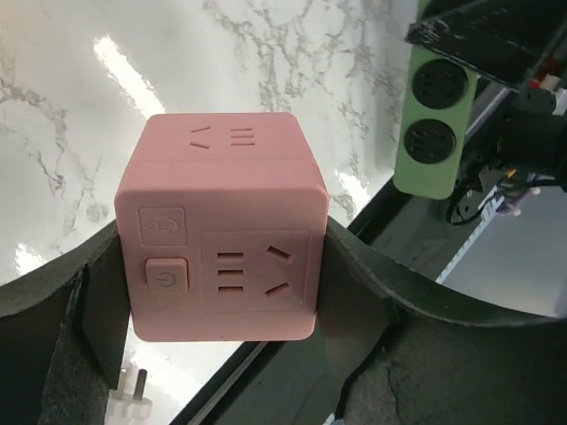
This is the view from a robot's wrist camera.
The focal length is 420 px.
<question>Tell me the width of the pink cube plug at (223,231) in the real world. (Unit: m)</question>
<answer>0.058 meters</answer>
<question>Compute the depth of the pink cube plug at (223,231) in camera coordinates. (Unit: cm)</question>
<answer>11.7 centimeters</answer>
